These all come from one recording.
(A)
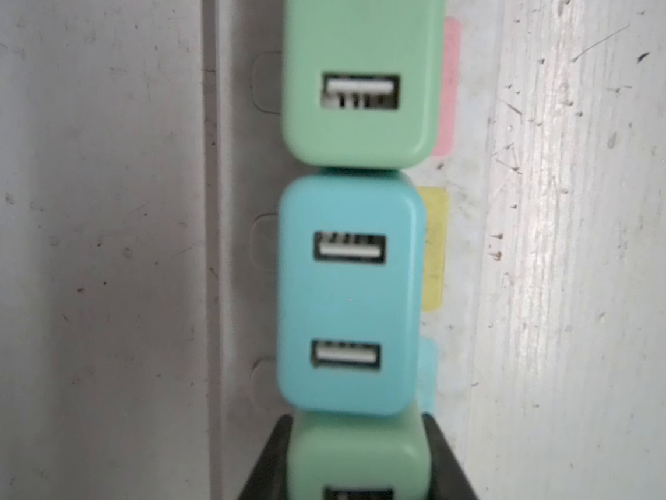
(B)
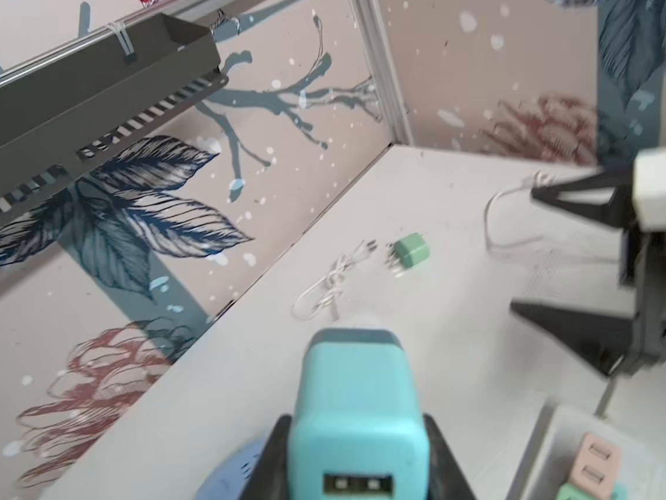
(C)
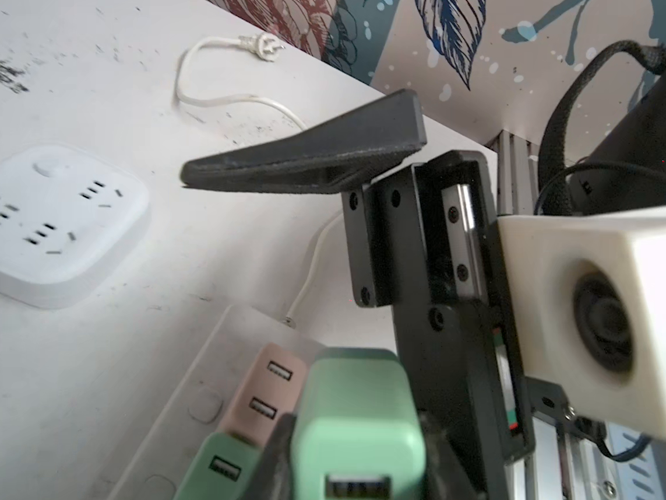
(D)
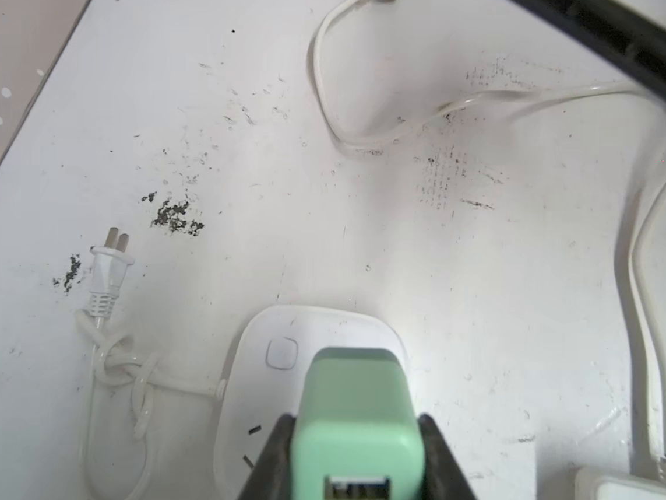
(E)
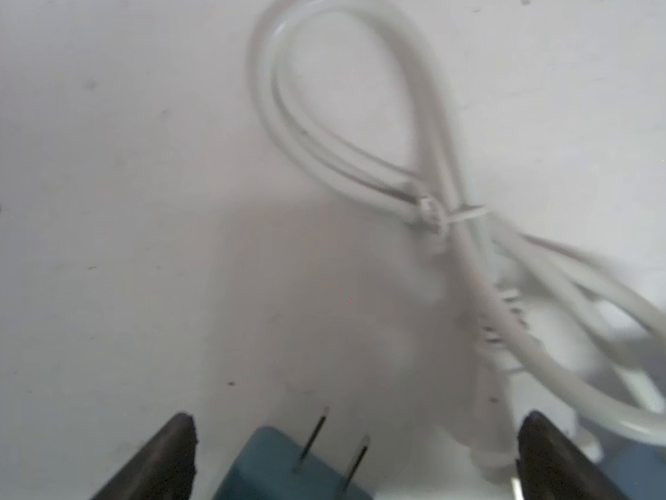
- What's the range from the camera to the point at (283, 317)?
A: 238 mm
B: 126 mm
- B
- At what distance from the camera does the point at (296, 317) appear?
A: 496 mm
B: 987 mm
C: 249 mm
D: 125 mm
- D
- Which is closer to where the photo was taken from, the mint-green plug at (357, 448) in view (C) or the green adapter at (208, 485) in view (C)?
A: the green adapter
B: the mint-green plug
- B
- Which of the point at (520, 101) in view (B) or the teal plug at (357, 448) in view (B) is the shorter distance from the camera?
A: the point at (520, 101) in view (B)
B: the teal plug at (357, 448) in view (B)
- B
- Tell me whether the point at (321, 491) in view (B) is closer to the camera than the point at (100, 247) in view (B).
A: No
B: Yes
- B
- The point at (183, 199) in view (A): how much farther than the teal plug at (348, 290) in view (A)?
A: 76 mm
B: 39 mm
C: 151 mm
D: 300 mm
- A
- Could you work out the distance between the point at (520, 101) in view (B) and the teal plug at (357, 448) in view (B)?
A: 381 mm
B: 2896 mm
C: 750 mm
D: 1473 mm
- C
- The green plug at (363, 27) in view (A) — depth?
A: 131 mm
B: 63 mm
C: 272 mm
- B
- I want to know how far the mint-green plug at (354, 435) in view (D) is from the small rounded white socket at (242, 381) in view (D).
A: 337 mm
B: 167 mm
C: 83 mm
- B
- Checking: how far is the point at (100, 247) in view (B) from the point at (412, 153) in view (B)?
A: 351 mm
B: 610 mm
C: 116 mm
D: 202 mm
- B
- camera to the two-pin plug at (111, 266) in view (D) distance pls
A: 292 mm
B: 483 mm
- A
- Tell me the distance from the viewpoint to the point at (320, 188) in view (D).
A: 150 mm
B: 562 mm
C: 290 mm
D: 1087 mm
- C
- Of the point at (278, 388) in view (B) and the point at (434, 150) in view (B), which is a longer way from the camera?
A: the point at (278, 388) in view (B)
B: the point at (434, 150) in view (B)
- B
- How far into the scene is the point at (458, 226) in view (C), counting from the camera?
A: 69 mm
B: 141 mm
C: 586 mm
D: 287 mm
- B
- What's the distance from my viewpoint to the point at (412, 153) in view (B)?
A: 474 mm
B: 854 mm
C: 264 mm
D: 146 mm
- B
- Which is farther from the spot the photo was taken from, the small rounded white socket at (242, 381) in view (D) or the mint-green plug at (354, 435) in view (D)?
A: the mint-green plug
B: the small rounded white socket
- B
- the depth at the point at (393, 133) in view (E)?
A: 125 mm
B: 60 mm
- A
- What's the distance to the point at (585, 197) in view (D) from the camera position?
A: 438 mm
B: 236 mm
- B
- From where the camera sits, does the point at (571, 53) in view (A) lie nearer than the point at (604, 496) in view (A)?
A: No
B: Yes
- B
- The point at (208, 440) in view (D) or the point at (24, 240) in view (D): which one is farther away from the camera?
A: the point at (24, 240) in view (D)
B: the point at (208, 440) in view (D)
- A
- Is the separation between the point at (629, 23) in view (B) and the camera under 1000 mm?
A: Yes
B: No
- A
